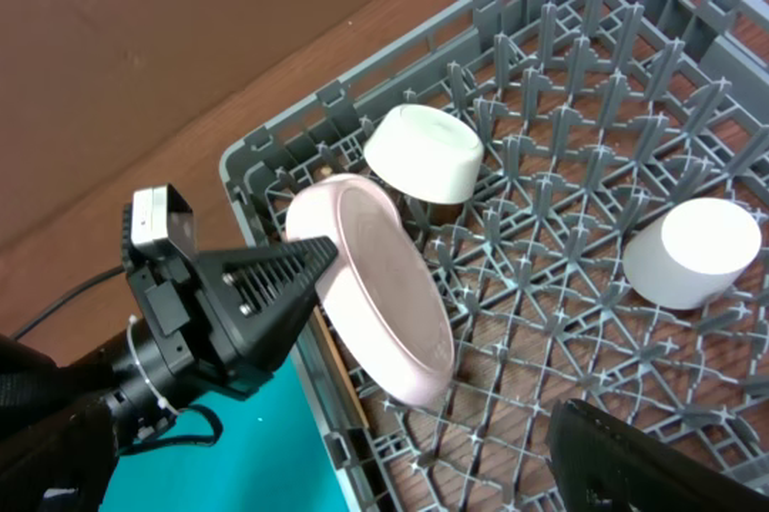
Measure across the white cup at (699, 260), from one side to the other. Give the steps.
Physical span ~ 7.2 cm
Edge pixels: (665, 213), (721, 291)
Apparent span = sqrt((721 - 665)**2 + (291 - 213)**2) = 96 px
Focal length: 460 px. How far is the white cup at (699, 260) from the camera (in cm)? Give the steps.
Distance = focal length * physical span / apparent span = 460 * 7.2 / 96 = 34.5 cm
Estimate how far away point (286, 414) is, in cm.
50.7
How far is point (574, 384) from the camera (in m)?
0.41
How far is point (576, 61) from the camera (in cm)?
47.4
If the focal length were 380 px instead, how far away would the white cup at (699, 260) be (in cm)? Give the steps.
Distance = focal length * physical span / apparent span = 380 * 7.2 / 96 = 28.5 cm
